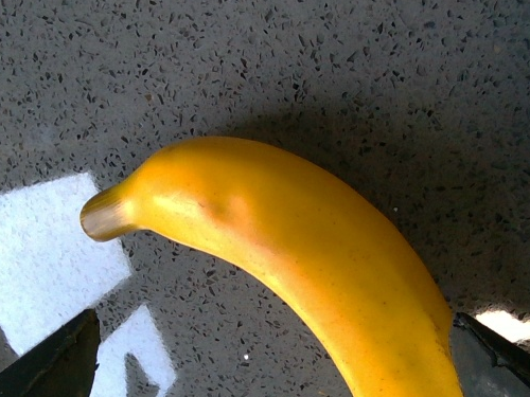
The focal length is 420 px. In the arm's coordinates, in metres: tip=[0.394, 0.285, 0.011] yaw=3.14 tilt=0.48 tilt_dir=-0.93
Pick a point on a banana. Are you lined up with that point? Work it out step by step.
Banana: pixel (245, 202)
Going straight down, the gripper lands at: (287, 299)
Offset right in the picture ≈ -0.012 m
Offset up in the picture ≈ 0.027 m
Picture right, in the arm's axes = (cos(yaw), sin(yaw)) = (cos(3.14), sin(3.14)) = (-1.000, 0.002)
Picture up, in the arm's axes = (-sin(yaw), cos(yaw)) = (-0.002, -1.000)
Move = offset right · picture right + offset up · picture up = -0.012 · (-1.000, 0.002) + 0.027 · (-0.002, -1.000) = (0.012, -0.027) m
Target = tip + move = (0.394, 0.285) + (0.012, -0.027) = (0.406, 0.258) m
Distance to move = √(0.012² + (-0.027)²) = 0.030 m
Lined up (within 0.02 m)? 0.030 ≥ 0.02, so no
